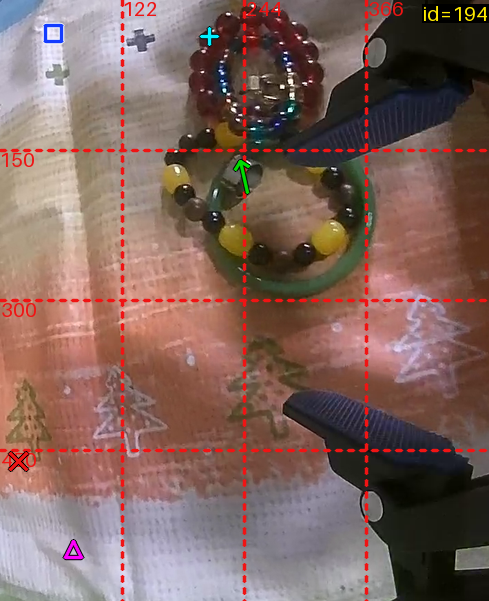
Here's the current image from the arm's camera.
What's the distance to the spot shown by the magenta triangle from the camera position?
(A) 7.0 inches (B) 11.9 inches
A
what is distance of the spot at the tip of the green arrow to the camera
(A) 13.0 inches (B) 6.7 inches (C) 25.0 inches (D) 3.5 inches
B
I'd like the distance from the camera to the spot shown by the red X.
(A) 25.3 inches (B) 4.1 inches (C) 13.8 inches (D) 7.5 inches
D
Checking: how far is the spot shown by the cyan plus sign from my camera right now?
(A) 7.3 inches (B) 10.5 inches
A
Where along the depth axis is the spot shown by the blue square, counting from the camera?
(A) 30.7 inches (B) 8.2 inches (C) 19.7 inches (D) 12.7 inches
B
